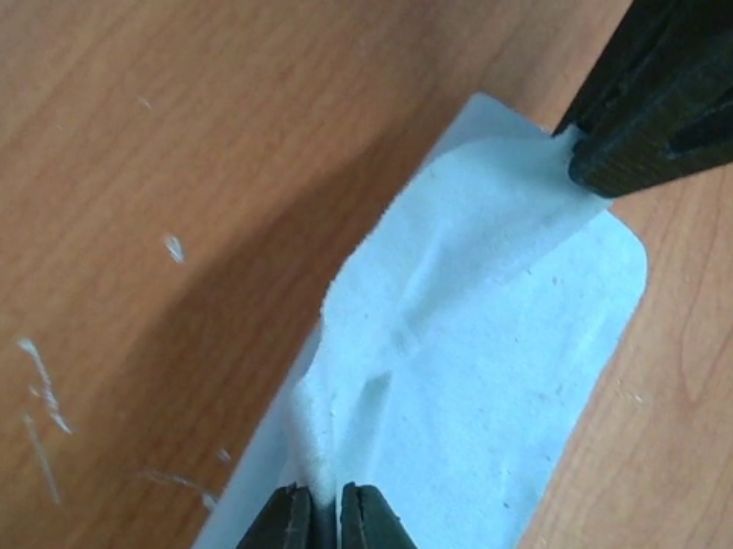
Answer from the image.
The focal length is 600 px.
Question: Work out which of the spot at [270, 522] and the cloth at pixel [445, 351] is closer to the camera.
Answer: In the depth comparison of the spot at [270, 522] and the cloth at pixel [445, 351], the closer one is the spot at [270, 522].

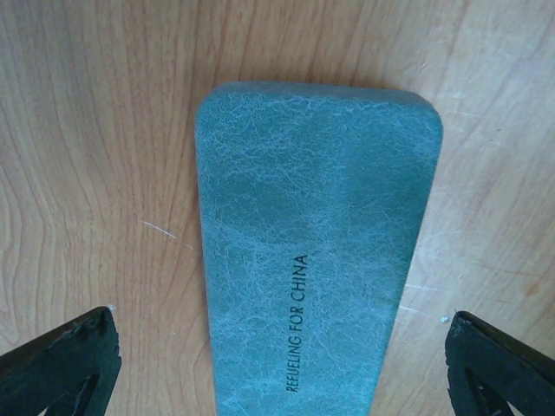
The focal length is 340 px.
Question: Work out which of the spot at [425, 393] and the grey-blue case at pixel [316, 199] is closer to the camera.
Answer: In the depth comparison of the spot at [425, 393] and the grey-blue case at pixel [316, 199], the closer one is the grey-blue case at pixel [316, 199].

